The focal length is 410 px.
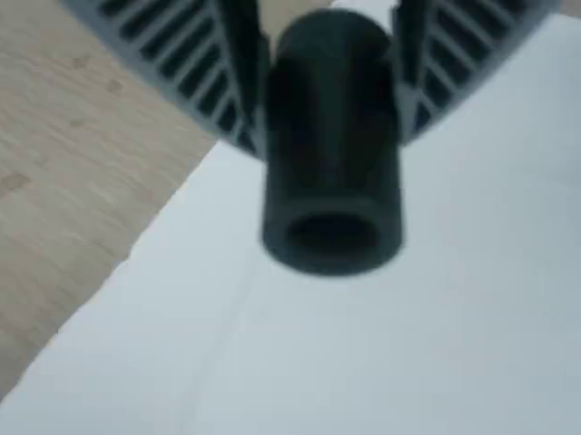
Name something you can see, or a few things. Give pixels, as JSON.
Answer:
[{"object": "black sleeve", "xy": [332, 181]}]

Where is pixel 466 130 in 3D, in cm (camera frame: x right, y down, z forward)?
(8.3, -4.4, 20.7)

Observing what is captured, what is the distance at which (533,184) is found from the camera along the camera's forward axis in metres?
0.22

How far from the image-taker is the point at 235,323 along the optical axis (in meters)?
0.25

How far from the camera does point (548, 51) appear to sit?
0.19 m

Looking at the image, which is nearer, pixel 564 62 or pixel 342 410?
pixel 564 62

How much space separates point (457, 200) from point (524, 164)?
0.04m

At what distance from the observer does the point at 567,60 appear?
0.20 metres

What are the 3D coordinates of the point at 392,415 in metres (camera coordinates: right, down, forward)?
(0.061, 0.132, 0.273)

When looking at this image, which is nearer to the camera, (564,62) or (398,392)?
(564,62)

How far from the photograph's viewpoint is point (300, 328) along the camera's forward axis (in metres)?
0.25

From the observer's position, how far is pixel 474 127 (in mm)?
206

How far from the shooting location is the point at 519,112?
203 mm

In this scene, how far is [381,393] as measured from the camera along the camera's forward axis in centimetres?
27.0

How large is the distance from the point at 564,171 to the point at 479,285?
0.08 meters

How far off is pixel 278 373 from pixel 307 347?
2.8 cm

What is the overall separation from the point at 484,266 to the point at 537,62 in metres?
0.11
